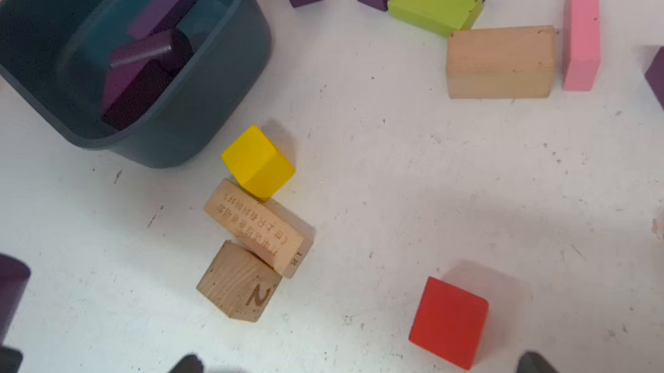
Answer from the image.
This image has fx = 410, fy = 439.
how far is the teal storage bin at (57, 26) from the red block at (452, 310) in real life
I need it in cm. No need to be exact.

44cm

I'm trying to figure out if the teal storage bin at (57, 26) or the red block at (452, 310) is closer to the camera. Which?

the red block

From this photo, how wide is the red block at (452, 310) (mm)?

30mm

